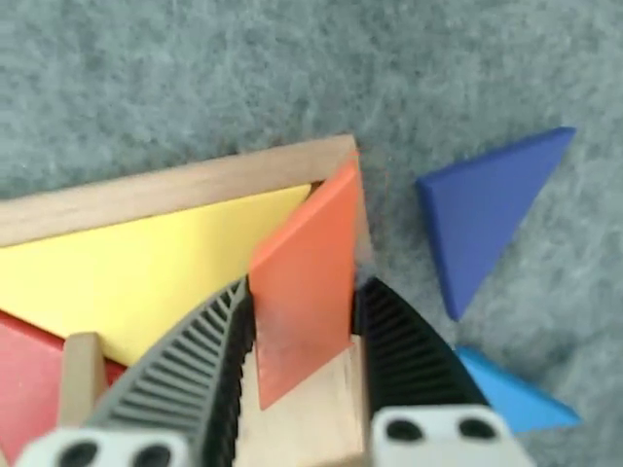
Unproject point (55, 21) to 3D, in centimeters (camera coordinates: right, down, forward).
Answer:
(-6.5, -5.5, 11.4)

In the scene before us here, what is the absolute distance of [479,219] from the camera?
138 mm

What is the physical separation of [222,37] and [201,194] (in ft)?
0.139

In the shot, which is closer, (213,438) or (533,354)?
(213,438)

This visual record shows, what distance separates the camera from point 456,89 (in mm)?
128

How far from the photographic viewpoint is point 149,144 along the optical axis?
0.124 metres

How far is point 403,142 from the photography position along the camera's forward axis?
0.131 meters

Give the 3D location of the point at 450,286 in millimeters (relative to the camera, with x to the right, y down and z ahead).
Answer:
(46, 17, 142)

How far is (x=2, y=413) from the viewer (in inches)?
5.30

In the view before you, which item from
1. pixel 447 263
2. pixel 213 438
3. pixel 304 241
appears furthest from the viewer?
pixel 447 263

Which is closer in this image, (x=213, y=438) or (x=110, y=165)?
(x=213, y=438)

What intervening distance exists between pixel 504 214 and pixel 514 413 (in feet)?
0.242

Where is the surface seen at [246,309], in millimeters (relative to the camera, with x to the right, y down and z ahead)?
(-16, 20, 115)

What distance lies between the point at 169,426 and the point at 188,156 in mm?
74

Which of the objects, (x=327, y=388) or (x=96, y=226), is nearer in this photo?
(x=96, y=226)

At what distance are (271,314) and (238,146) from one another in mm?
49

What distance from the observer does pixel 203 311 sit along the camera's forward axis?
11.0cm

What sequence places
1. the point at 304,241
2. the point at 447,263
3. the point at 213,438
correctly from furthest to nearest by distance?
the point at 447,263 → the point at 304,241 → the point at 213,438

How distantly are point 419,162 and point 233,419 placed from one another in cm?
8.8

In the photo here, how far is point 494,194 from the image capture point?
136mm

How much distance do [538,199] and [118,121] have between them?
0.426ft

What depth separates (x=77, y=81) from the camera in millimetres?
118

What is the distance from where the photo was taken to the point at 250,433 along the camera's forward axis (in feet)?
0.504
